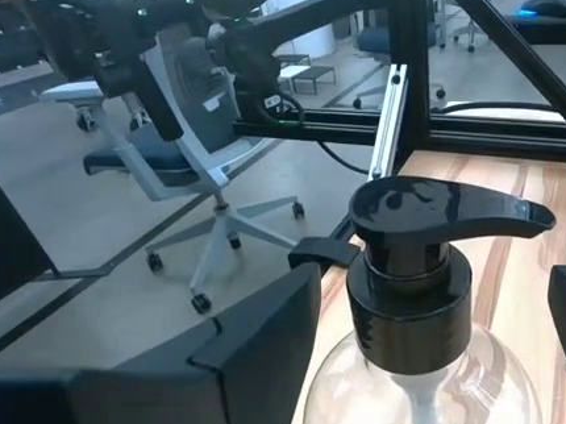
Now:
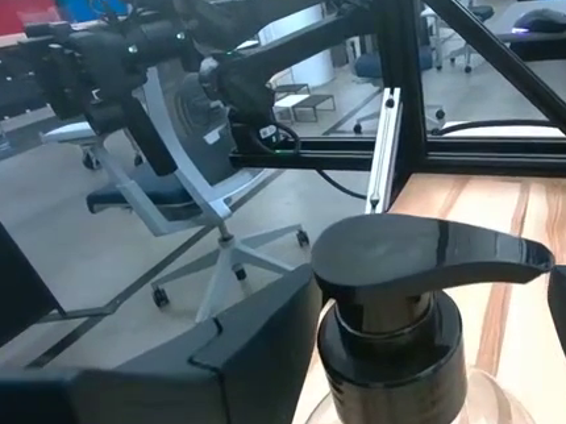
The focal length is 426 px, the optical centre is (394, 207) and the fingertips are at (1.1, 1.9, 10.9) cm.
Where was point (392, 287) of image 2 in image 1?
[415, 236]
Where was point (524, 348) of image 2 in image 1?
[514, 308]
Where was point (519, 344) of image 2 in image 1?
[510, 305]
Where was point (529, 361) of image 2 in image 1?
[519, 318]
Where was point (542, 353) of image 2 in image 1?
[531, 311]
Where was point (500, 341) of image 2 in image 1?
[494, 303]
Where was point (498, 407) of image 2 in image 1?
[493, 355]
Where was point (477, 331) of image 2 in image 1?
[476, 291]
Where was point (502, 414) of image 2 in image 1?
[496, 361]
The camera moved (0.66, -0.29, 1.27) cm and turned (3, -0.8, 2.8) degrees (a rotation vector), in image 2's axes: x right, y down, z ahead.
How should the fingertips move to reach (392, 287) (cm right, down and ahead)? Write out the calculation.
In image 1: (415, 236)
Lens distortion: small
With the camera's turn undone = (415, 236) rotated by (-3, 0.8, -2.8) degrees = (423, 257)
Shift in x = 423 − 392 = 31 px
Pixels from centre = 423 − 394 = 29 px
Depth = (focal length × move right − pixels from centre × move ahead) / shift = (426 × 0.66 − 29 × 1.27) / 31 = (281.16 − 36.83) / 31 = 244.33 / 31 = 7.9 cm
Right of the camera = (x − centre x) × depth / focal length = (392 − 394) × 7.9 / 426 = 0.0 cm
Down from the camera = (y − centre y) × depth / focal length = (287 − 207) × 7.9 / 426 = 1.5 cm
From the fingertips = (right, down, depth) − fingertips = (0.0, 1.5, 7.9) − (1.1, 1.9, 10.9) = (-1.1, -0.4, -3.0) cm
Between the fingers? maybe
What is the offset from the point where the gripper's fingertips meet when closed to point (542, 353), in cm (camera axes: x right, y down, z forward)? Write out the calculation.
In image 1: (531, 311)
Lens distortion: too large to triangulate
Depth by eye ≈ 27.5 cm
Right of the camera = (x − centre x) × depth / focal length = (542 − 394) × 27.5 / 426 = 9.6 cm
Down from the camera = (y − centre y) × depth / focal length = (353 − 207) × 27.5 / 426 = 9.4 cm
From the fingertips = (right, down, depth) − fingertips = (9.6, 9.4, 27.5) − (1.1, 1.9, 10.9) = (8.5, 7.5, 16.6) cm
Between the fingers? no
